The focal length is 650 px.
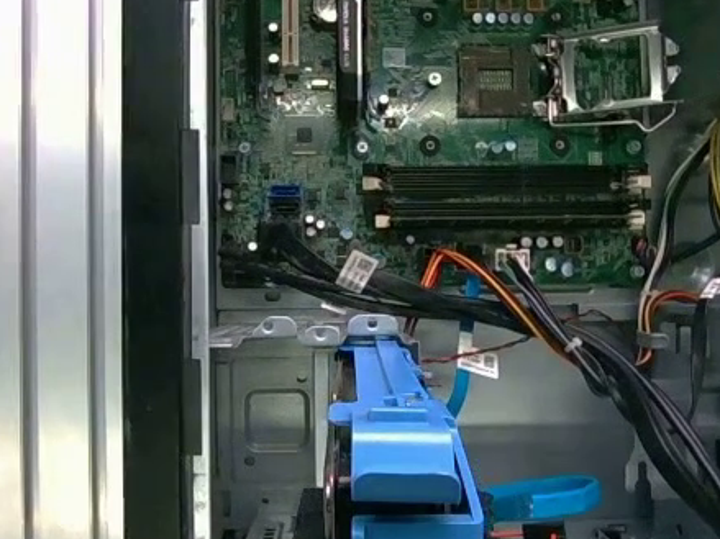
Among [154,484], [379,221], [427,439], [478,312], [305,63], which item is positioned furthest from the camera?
[305,63]

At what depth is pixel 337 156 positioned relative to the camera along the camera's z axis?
37.1 cm

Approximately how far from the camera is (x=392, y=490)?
0.11m

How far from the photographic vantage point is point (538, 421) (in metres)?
0.39

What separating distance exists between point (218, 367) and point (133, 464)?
0.561 ft

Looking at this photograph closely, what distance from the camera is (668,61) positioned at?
0.36 m

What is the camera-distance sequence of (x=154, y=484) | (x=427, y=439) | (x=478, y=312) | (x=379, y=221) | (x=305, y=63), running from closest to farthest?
1. (x=427, y=439)
2. (x=154, y=484)
3. (x=478, y=312)
4. (x=379, y=221)
5. (x=305, y=63)

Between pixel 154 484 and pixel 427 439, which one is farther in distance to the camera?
pixel 154 484

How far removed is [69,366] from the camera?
38.0 centimetres

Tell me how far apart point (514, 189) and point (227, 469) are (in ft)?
0.75

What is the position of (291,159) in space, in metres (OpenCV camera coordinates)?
(-0.039, -0.062, 0.369)

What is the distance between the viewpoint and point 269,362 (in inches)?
14.90

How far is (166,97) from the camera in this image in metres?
0.21

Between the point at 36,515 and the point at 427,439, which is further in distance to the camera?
the point at 36,515

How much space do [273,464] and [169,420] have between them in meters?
0.18

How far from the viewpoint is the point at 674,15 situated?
1.169ft

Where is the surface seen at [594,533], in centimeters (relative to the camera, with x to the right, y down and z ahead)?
(13.8, 15.5, 38.4)

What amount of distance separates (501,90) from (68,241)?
26.9 cm

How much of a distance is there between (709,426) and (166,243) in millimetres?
335

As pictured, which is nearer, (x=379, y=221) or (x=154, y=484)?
(x=154, y=484)

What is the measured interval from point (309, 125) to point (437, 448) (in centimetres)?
28.4

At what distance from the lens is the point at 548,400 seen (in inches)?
15.39

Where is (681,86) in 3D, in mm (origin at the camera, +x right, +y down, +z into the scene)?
(173, -99, 351)
